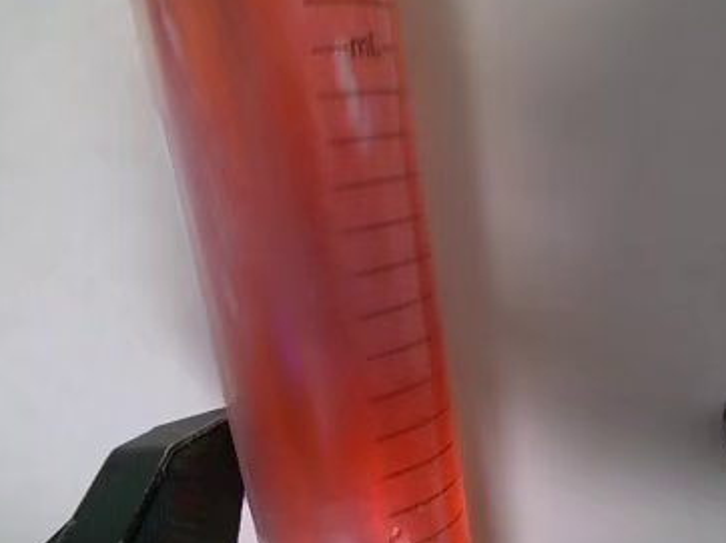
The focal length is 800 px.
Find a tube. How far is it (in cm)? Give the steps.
Location: (321, 295)
Edge pixels: (213, 334), (436, 275)
Size in pixels = sqrt((436 - 213)^2 + (334 - 275)^2) = 231 px
True size ≈ 2.5 cm
Distance = focal length * true size / size in pixels = 800 * 2.5 / 231 = 8.7 cm
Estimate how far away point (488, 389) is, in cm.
10.6
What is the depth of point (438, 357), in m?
0.09
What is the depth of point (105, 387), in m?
0.11
